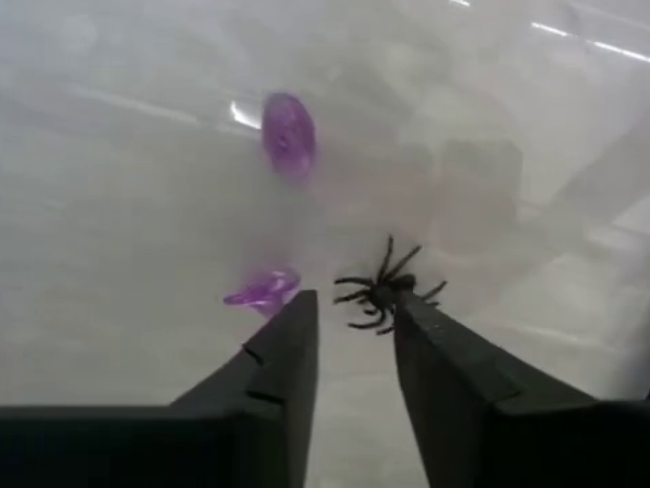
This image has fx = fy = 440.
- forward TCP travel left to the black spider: 3.8 cm.
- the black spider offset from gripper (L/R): Right by 0.9 cm.
